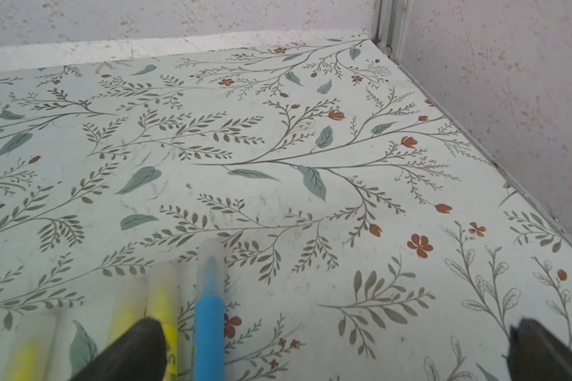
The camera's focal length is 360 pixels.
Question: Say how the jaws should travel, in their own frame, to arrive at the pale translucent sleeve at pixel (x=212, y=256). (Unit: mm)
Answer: Left 77 mm, down 66 mm, forward 98 mm

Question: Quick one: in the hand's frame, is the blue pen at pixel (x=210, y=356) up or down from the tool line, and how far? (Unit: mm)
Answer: Down 76 mm

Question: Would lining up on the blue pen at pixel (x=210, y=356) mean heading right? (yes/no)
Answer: No

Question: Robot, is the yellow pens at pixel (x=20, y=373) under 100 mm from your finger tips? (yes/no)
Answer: No

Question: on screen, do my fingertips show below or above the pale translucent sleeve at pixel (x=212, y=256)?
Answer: Below

